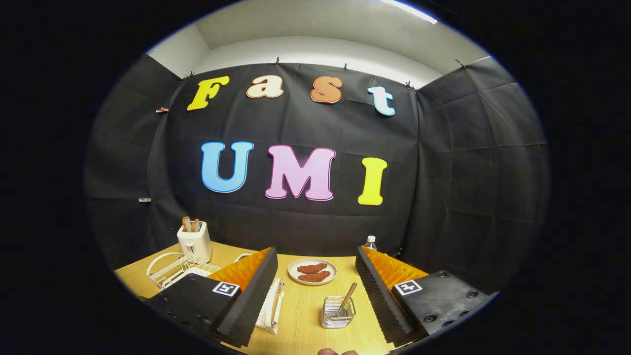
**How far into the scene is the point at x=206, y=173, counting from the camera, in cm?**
73 centimeters.

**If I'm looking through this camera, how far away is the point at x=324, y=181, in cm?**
83 centimeters.

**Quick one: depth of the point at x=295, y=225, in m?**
0.81 meters.

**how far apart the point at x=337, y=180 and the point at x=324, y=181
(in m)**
0.07 meters.

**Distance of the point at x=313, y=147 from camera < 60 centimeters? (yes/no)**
No.

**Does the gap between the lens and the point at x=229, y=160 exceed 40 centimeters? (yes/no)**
Yes.

